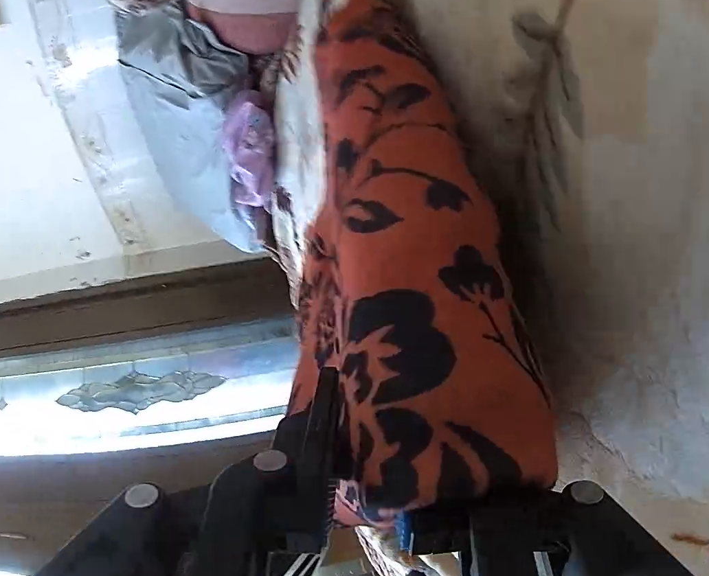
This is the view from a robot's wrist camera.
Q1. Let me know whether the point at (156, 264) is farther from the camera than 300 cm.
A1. no

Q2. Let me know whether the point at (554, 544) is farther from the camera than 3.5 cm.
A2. yes

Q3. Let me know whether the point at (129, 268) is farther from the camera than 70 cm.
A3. yes

